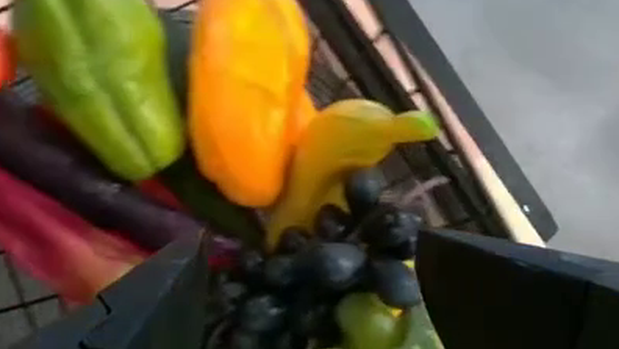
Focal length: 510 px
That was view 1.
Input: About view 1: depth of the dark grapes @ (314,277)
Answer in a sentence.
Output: The camera sees the dark grapes @ (314,277) at a depth of 20.8 cm.
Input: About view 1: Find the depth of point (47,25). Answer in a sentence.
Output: Relative to the camera, point (47,25) sits at a depth of 19.8 cm.
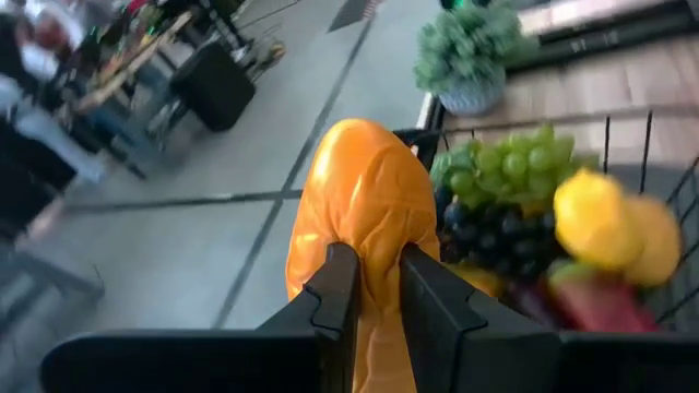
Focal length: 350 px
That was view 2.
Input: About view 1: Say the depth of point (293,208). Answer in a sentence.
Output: The range from the camera to point (293,208) is 24.5 cm.
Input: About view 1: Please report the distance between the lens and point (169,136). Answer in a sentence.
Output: Looking through the camera, point (169,136) is about 22.9 cm away.
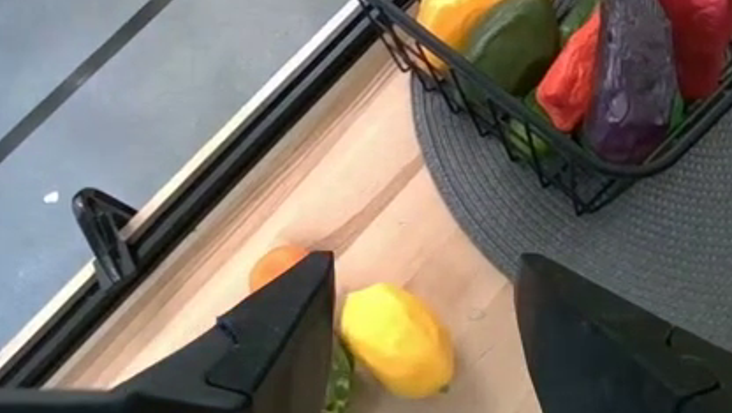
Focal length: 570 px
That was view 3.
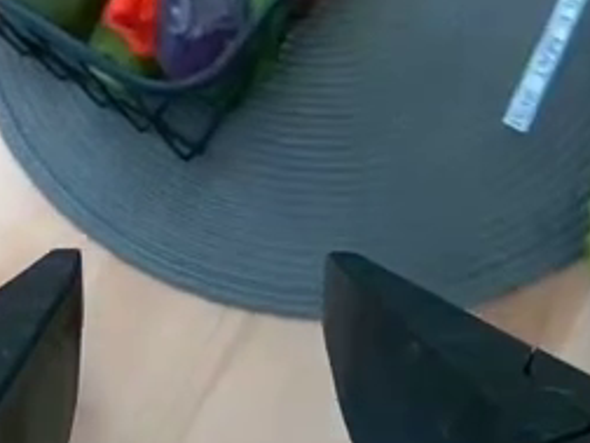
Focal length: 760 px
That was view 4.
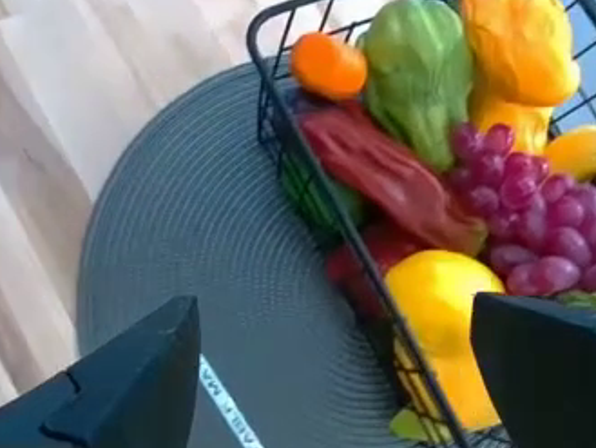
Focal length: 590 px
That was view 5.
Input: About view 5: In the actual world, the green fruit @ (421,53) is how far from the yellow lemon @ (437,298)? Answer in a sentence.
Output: The segment joining the green fruit @ (421,53) and the yellow lemon @ (437,298) has a length of 13.3 cm.
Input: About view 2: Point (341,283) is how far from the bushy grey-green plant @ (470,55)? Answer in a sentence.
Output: Measured in 3D, the distance from the bushy grey-green plant @ (470,55) to point (341,283) is 43.5 cm.
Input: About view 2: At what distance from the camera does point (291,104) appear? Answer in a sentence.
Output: The distance from the camera to point (291,104) is 301.7 cm.
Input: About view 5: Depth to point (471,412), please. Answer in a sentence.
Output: Point (471,412) is at a depth of 31.8 cm.
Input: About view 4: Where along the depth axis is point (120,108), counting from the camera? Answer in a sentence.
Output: Point (120,108) lies at roughly 32.4 cm from the camera.
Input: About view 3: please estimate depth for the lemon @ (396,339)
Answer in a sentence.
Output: The estimated depth of the lemon @ (396,339) from the camera is 28.7 cm.
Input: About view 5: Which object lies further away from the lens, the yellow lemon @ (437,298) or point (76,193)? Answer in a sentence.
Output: Checking the yellow lemon @ (437,298) against point (76,193), the farther from the camera turns out to be point (76,193).
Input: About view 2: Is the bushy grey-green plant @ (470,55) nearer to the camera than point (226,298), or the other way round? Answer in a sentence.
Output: Depth-wise, of point (226,298) and the bushy grey-green plant @ (470,55), the nearer is the bushy grey-green plant @ (470,55).
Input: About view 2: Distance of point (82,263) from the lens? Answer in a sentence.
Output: In camera coordinates, point (82,263) has a depth of 286.1 cm.
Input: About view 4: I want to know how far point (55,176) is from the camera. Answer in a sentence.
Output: Seen from the camera, point (55,176) lies at a depth of 34.5 cm.
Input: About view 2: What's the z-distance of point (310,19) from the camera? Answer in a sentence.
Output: The depth of point (310,19) is 426.3 cm.
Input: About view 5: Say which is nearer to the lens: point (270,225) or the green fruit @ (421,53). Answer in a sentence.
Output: Of point (270,225) and the green fruit @ (421,53), the one in front from the camera's view is the green fruit @ (421,53).
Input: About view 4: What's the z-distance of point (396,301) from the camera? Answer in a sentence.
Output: From the look of it, point (396,301) is 9.3 cm from the camera.
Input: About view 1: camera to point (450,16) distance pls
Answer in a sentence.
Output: Point (450,16) sits 128.0 cm from the camera.
